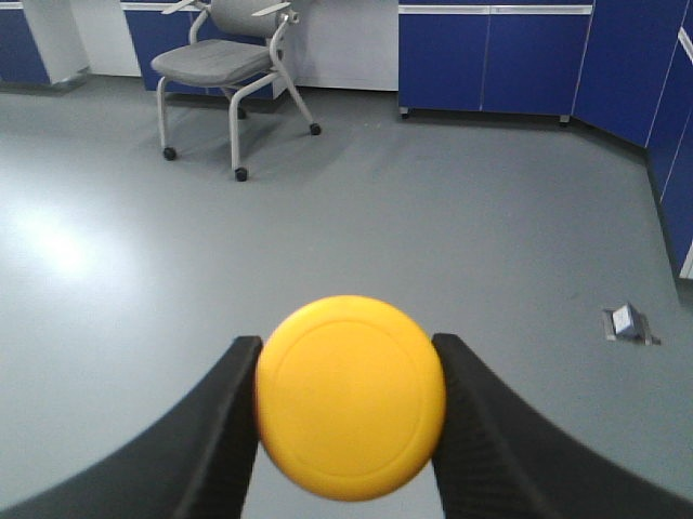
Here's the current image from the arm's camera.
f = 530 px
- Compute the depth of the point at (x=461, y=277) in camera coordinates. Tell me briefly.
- Its depth is about 1.68m.
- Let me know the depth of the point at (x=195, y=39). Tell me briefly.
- Roughly 2.46m.
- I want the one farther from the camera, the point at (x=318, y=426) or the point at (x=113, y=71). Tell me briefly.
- the point at (x=113, y=71)
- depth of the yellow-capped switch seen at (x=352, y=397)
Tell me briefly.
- Looks like 0.10m.
